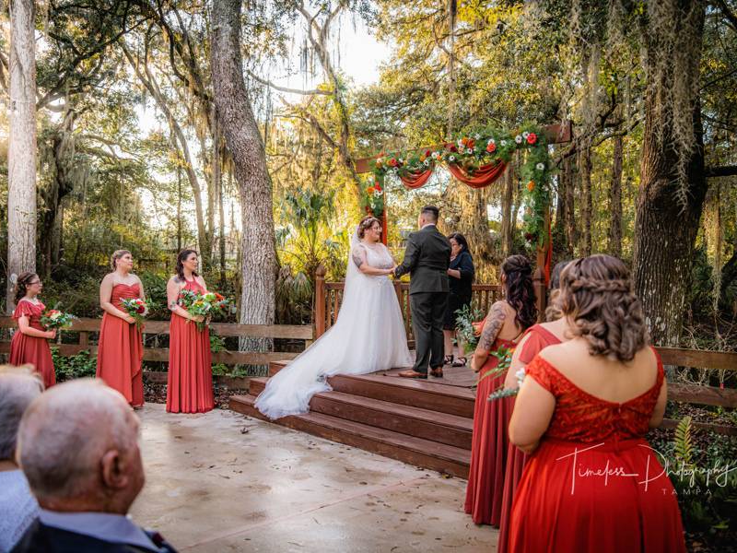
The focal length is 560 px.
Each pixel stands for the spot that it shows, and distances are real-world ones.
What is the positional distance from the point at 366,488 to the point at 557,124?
5891 mm

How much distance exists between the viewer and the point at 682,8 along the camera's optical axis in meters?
5.28

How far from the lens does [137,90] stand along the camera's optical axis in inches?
557

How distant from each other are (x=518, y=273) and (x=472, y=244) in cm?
1123

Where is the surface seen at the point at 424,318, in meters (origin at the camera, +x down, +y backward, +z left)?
(0.47, -6.29, -0.62)

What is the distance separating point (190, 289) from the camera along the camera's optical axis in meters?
7.43

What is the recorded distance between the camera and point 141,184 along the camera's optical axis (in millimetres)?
16053

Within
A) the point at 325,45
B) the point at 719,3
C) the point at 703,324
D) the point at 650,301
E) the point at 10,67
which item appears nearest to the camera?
the point at 719,3

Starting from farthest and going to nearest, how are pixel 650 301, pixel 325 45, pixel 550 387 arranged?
pixel 325 45 > pixel 650 301 > pixel 550 387

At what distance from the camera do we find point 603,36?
5.95m

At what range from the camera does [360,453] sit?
5.86 m

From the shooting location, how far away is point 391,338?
7.39 m

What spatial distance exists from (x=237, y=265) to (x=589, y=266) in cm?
1095

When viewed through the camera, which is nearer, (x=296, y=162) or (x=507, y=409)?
(x=507, y=409)

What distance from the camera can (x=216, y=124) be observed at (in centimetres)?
1021

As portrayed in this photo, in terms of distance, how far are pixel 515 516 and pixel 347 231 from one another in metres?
10.3

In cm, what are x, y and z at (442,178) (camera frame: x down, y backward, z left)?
(-362, -2063, -273)

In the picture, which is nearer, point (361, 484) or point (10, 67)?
point (361, 484)

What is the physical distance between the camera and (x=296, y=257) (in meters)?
11.9

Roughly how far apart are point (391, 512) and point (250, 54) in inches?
350

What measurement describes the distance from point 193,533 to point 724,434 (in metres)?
4.67

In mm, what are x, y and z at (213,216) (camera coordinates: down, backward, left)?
(-1364, -12531, 3511)

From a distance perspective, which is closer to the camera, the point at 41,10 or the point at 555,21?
the point at 555,21
